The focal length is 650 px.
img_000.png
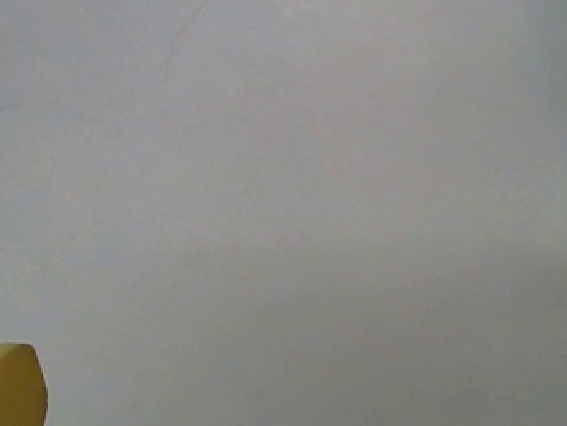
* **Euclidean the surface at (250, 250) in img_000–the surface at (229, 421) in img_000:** 5.1 centimetres
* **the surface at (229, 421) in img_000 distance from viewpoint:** 17.3 centimetres
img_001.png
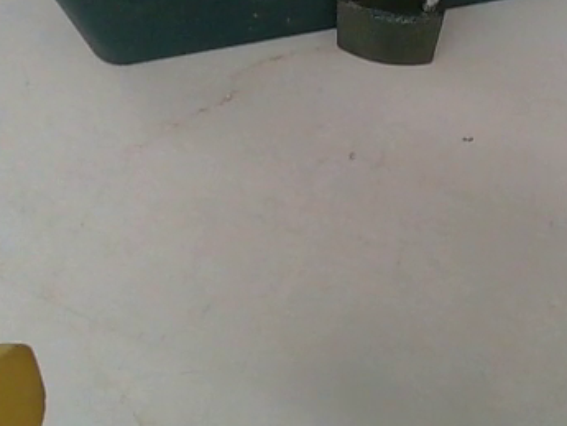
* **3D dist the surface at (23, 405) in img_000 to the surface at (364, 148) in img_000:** 14.3 centimetres
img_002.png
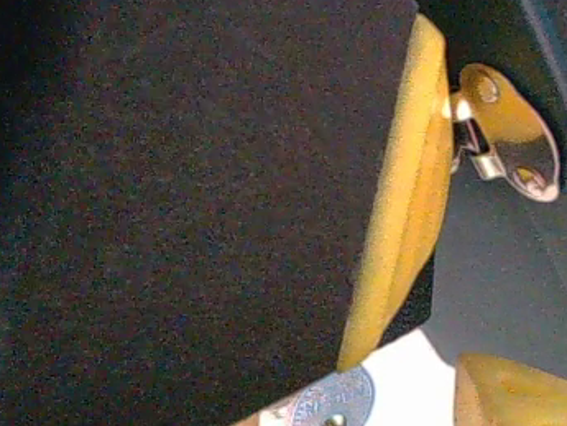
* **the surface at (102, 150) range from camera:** 4.5 centimetres
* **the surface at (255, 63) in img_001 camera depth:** 21.0 centimetres
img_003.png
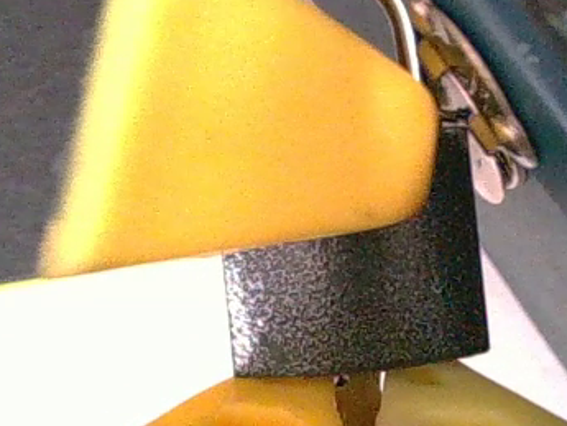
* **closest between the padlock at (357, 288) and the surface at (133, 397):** the padlock at (357, 288)
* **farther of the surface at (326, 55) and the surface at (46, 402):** the surface at (46, 402)
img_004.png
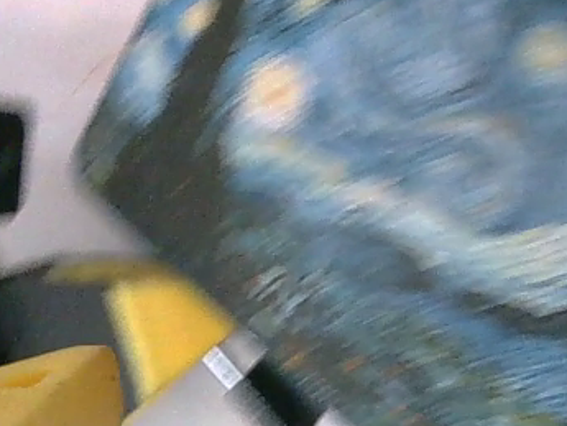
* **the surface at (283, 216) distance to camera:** 17.8 centimetres
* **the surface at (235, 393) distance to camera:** 21.6 centimetres
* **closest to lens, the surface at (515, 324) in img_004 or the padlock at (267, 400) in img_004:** the surface at (515, 324) in img_004
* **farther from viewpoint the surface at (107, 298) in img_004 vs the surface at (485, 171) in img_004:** the surface at (107, 298) in img_004
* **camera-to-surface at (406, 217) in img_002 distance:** 6.6 centimetres
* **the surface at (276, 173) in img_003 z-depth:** 6.3 centimetres
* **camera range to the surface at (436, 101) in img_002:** 6.6 centimetres
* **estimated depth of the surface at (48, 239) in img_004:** 34.2 centimetres
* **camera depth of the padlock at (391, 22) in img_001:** 18.2 centimetres
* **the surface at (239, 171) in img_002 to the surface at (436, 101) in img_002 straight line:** 2.5 centimetres
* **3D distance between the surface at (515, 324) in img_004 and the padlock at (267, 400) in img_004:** 9.9 centimetres
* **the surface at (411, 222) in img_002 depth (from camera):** 6.8 centimetres
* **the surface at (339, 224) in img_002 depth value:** 6.1 centimetres
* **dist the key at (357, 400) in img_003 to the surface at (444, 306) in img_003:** 1.5 centimetres
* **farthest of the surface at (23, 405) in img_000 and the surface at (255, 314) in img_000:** the surface at (255, 314) in img_000
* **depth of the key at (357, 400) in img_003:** 7.7 centimetres
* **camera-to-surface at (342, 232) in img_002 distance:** 6.1 centimetres
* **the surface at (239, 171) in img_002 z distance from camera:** 5.2 centimetres
